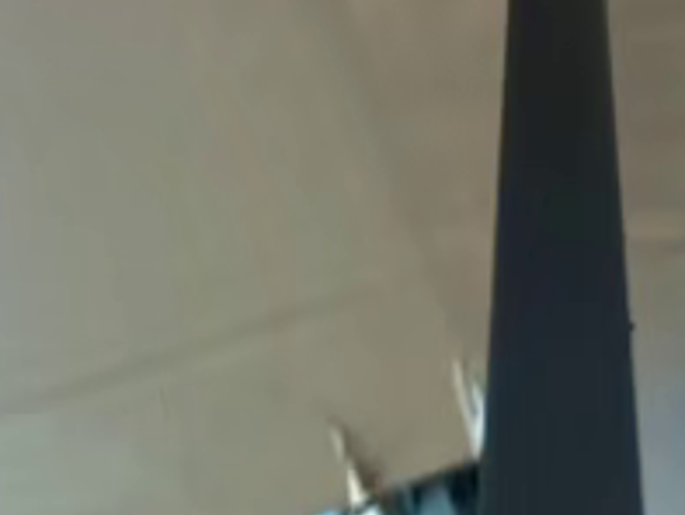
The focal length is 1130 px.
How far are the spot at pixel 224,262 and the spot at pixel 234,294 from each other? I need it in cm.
around 2.3 cm

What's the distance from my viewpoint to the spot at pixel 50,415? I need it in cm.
around 81.7 cm

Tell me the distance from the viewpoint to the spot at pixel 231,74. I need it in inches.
around 32.6 in

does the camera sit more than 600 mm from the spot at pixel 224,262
yes

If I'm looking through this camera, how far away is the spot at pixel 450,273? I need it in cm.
around 79.2 cm

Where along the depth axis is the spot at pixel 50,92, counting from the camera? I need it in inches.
around 31.7 in

